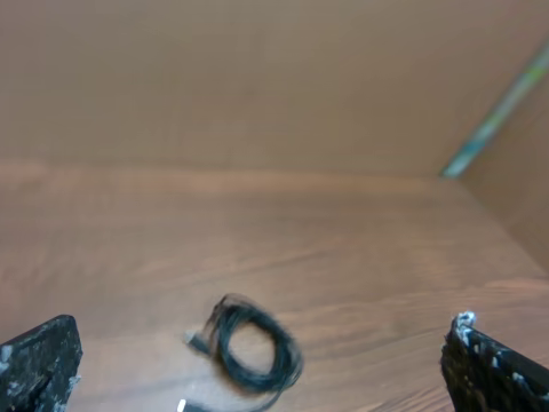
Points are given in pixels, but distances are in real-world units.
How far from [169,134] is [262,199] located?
0.765 feet

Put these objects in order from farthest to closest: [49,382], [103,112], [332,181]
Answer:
1. [332,181]
2. [103,112]
3. [49,382]

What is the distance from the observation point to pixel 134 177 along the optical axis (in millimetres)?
728

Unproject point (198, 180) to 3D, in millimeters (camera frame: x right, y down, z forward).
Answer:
(-160, -54, 781)

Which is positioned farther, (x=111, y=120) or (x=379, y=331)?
(x=111, y=120)

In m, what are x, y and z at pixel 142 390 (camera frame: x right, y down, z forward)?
(-0.165, 0.230, 0.457)

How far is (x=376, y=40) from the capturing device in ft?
2.447

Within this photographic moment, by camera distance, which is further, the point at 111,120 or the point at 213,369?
the point at 111,120

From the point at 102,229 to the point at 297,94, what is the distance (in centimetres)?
46.2

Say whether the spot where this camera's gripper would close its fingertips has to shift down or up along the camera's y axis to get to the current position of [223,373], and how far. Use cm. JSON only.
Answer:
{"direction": "down", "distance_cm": 19.5}

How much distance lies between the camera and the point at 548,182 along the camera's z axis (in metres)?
0.937

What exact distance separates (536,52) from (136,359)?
3.575 ft

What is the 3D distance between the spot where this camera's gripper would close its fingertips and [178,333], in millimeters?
475

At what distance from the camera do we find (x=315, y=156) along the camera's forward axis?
91.7cm

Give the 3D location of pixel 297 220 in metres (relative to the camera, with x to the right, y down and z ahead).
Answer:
(0.049, 0.030, 0.786)

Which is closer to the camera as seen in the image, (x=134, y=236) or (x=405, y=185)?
(x=134, y=236)

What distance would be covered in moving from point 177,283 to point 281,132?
0.415 meters

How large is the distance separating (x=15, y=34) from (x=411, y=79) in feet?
2.489

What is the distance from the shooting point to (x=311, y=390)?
52.5 cm

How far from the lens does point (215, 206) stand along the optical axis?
0.741 m

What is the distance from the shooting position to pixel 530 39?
871mm

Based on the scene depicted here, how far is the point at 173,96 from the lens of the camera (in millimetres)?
692

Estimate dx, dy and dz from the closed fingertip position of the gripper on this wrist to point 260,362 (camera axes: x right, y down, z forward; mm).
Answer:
(-18, 191, 437)

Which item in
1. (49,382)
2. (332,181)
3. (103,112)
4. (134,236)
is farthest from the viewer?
(332,181)

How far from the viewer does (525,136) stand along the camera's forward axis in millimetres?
985

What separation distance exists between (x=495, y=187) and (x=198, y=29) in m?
0.905

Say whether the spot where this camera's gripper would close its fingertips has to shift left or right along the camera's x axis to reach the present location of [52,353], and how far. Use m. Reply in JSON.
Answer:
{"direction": "left", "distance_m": 0.047}
